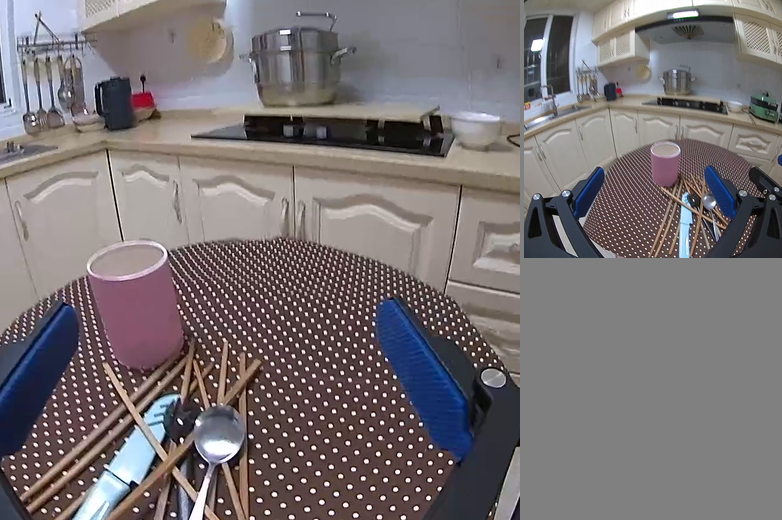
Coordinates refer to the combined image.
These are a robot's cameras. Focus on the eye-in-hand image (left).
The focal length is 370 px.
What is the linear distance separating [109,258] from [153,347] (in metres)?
0.10

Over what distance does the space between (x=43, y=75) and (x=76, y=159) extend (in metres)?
0.71

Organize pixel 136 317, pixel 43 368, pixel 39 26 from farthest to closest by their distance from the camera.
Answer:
pixel 39 26
pixel 136 317
pixel 43 368

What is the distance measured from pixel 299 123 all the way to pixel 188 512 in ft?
3.14

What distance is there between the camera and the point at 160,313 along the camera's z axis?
34.5 cm

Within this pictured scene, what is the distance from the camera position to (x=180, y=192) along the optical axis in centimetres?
114.9

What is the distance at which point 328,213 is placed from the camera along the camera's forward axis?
881 millimetres

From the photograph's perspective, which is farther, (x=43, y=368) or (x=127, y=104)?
(x=127, y=104)

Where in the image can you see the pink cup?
(136, 308)

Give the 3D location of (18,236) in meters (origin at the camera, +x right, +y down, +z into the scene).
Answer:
(-0.823, -0.052, 1.076)

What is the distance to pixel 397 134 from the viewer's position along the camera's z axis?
3.103 feet

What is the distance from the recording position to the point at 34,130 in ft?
4.87

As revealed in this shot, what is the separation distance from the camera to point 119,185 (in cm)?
132.6

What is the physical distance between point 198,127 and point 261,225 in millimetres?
553

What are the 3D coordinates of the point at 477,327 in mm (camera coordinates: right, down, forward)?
(525, 180, 778)

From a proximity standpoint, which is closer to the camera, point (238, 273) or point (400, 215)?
point (238, 273)

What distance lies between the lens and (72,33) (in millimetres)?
1483

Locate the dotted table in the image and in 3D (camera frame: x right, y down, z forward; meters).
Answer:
[323, 320], at (0.073, 0.071, 0.423)

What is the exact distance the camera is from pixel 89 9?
1.41 m
